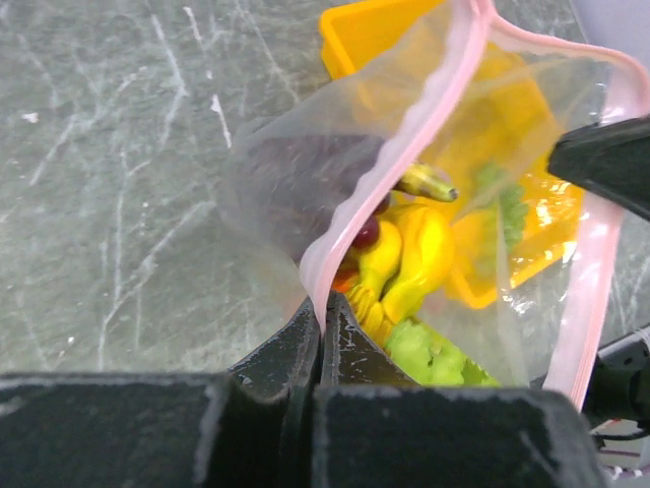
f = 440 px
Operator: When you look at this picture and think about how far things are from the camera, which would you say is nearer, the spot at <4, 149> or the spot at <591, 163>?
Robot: the spot at <591, 163>
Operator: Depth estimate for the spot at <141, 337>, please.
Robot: approximately 42.7 cm
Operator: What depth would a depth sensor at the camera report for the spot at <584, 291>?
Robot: approximately 16.8 cm
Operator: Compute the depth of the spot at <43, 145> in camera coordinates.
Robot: approximately 44.0 cm
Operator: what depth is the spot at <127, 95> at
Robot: approximately 47.3 cm
